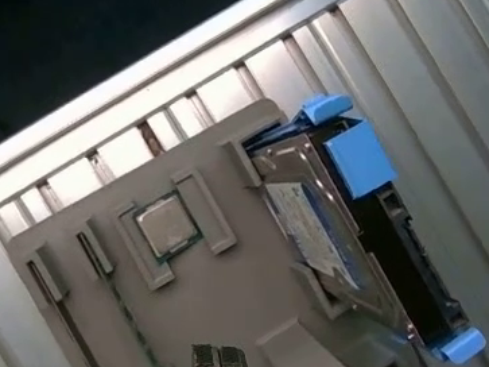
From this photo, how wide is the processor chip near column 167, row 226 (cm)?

3.2 centimeters

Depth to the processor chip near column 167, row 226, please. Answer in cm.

34.9 centimeters

